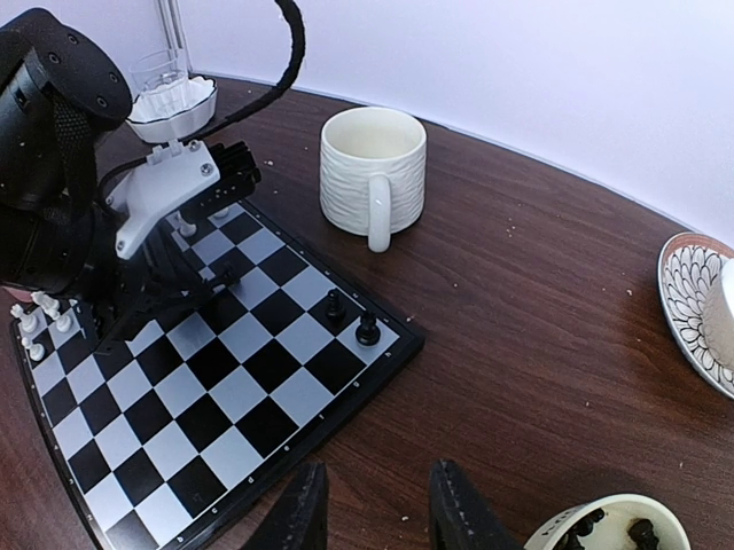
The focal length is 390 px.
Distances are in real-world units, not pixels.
how far apart the spot at column 648, row 281 and the spot at column 218, row 398
A rough figure will do.
Roughly 41 centimetres.

Distance from the spot at column 485, row 96 to the spot at column 582, row 356? A rough figure will do.
roughly 35 centimetres

Along the viewing direction, how far away is the spot at column 485, row 96? A rough figure will do.
About 46 centimetres from the camera.

what is distance of the spot at column 221, row 52 to the camera
A rough figure will do.
60 centimetres or so.

What depth does the camera see the spot at column 582, row 356 at? A rough figure will do.
It's about 28 centimetres away.

In this image, which is closer: the spot at column 218, row 398 or the spot at column 648, row 281?
It looks like the spot at column 218, row 398 is nearer.

From the viewpoint of this shot, is the spot at column 429, row 313 under 10 centimetres away? Write 1 for yes and 0 for no.
0

